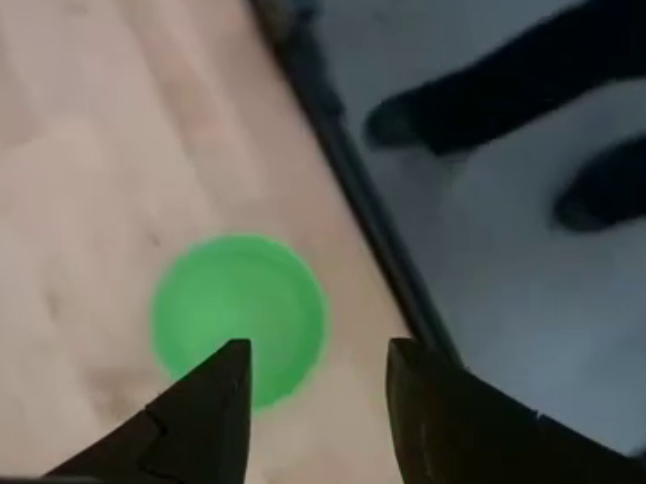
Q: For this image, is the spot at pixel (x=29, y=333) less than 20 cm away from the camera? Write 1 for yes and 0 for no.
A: 0
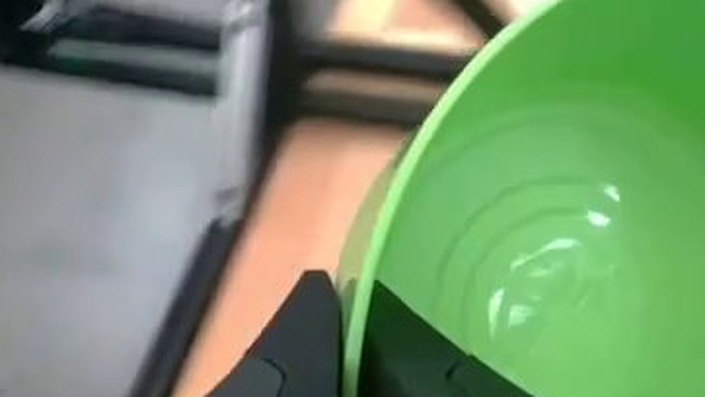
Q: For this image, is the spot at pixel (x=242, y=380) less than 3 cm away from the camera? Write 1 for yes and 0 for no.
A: 0
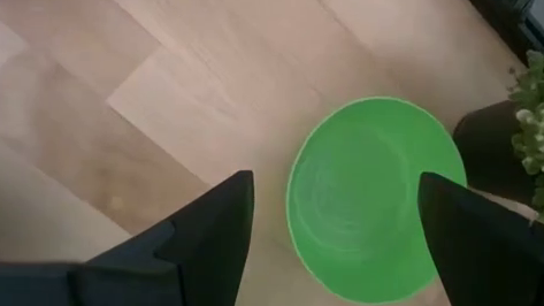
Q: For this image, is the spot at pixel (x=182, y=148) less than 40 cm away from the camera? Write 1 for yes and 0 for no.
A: 1
